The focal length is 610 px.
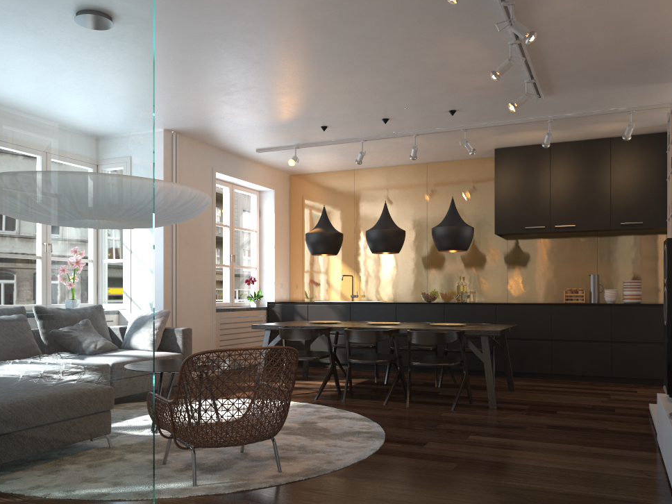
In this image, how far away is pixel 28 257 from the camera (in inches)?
103

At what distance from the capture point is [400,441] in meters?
4.05

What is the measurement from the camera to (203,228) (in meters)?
7.37

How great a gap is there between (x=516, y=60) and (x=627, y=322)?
344 centimetres

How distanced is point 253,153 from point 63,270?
5591 mm

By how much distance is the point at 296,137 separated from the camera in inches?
282

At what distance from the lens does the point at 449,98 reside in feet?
18.9

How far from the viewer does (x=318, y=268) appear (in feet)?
29.8

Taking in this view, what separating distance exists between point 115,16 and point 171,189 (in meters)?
1.29

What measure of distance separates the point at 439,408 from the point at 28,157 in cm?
382

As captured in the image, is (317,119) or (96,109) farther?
(317,119)

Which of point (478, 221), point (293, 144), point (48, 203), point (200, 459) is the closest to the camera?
point (48, 203)

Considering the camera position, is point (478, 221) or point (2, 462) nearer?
point (2, 462)

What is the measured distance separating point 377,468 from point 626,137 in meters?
4.47

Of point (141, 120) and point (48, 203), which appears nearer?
point (141, 120)

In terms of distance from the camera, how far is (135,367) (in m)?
2.35

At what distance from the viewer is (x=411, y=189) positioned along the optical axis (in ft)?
28.1

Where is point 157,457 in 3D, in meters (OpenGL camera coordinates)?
(-1.07, -1.23, -3.61)

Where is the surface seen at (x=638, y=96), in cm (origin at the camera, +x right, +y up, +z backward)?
(275, 141, -568)

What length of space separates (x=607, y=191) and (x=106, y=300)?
245 inches

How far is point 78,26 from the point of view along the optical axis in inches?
101

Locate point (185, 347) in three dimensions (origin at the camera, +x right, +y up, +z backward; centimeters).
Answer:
(-150, -95, -606)

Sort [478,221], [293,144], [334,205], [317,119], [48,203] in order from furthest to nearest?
1. [334,205]
2. [478,221]
3. [293,144]
4. [317,119]
5. [48,203]
